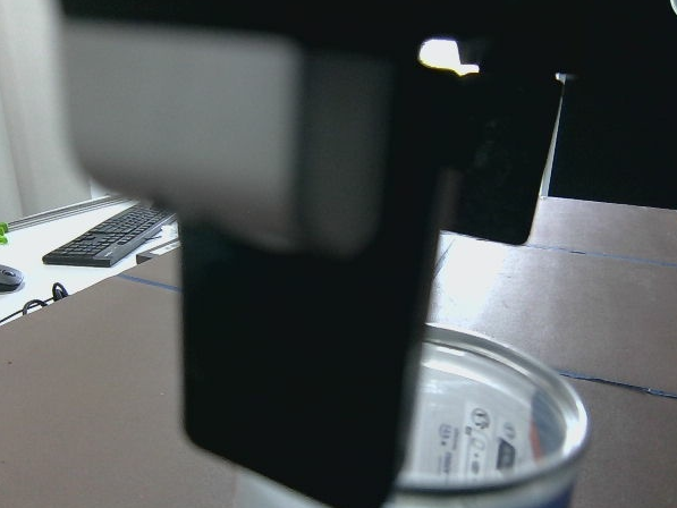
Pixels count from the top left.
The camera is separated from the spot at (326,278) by 63 mm.
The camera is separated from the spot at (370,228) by 59 mm.
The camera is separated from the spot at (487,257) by 823 mm.
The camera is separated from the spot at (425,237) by 62 mm.
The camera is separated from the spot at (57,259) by 1052 mm.
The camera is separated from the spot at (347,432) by 69 mm.
